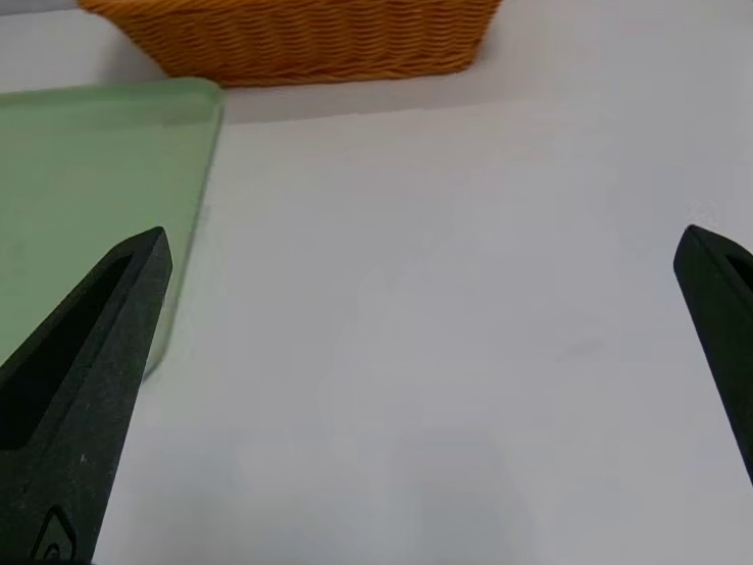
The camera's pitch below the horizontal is 48 deg.
